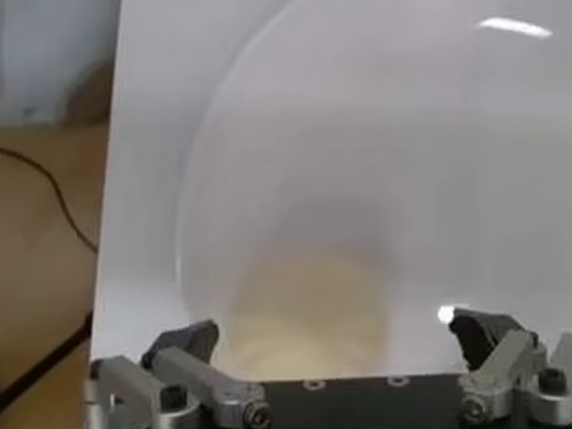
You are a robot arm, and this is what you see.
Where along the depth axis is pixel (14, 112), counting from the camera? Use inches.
Roughly 34.4 inches
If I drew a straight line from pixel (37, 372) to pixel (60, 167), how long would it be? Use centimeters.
Roughly 35.5 centimeters
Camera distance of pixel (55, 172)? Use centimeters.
Roughly 104.5 centimeters
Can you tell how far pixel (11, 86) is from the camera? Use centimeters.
Roughly 84.6 centimeters
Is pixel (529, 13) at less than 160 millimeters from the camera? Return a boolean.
False
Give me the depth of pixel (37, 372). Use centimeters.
Roughly 91.5 centimeters
